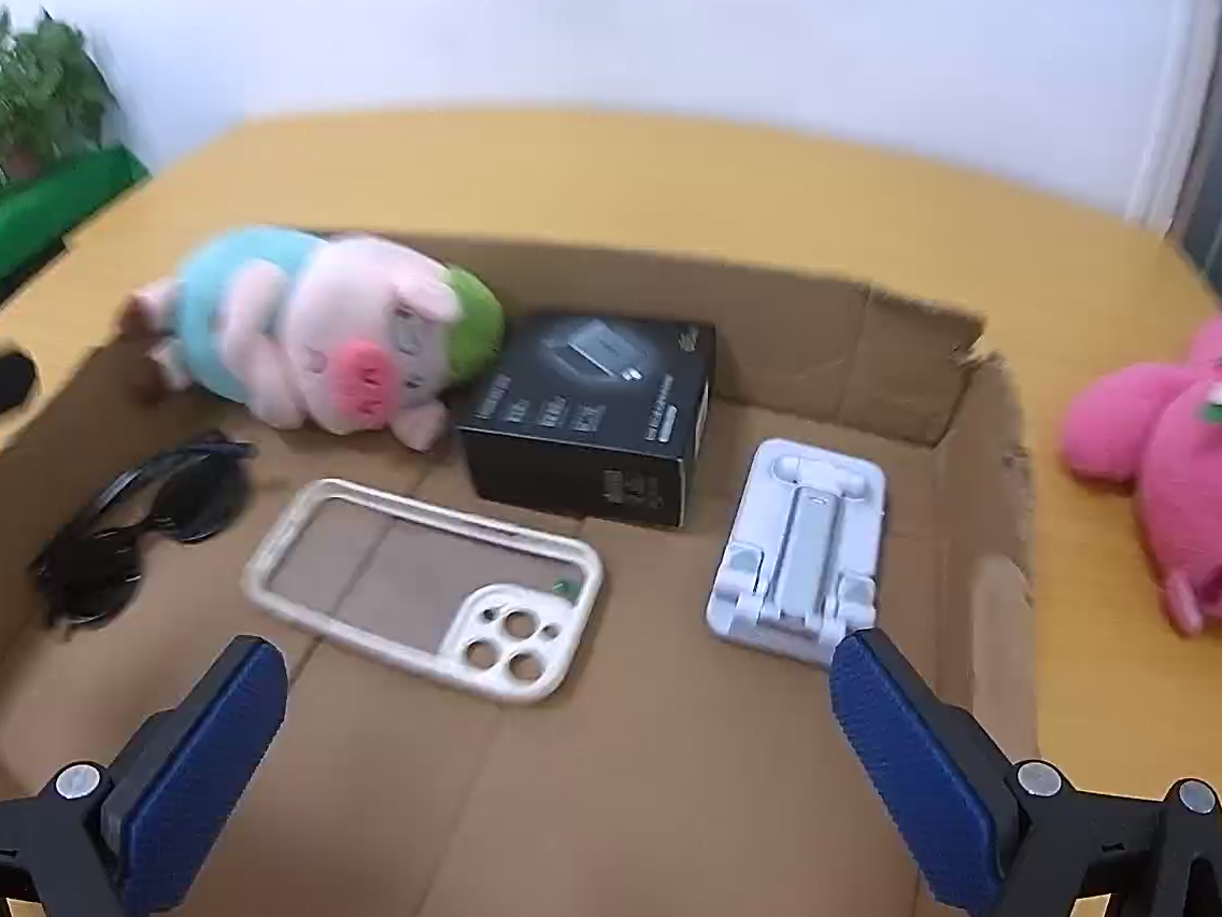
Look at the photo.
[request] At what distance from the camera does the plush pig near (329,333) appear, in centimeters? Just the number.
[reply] 29.3
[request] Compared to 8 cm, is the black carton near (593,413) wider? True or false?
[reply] true
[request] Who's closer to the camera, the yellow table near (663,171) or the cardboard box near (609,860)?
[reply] cardboard box
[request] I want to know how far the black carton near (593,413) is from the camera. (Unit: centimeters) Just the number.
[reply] 27.8
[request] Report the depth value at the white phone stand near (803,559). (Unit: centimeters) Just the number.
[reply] 24.7
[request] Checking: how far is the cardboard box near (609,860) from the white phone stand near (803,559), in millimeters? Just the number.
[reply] 136
